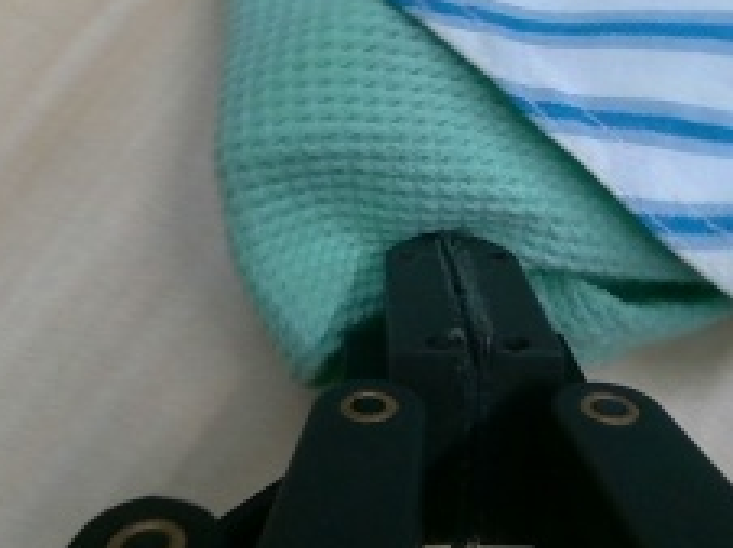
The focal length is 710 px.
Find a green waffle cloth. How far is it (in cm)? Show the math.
Pixel: (377, 105)
Opposite edges: (241, 268), (485, 80)
Size in the image = √((485 − 241)² + (268 − 80)²) = 308 px
Physical size ≈ 4.1 cm
Distance = focal length × physical size / size in the image = 710 × 4.1 / 308 = 9.5 cm
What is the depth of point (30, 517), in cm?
10.2
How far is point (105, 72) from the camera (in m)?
0.125
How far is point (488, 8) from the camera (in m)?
0.100
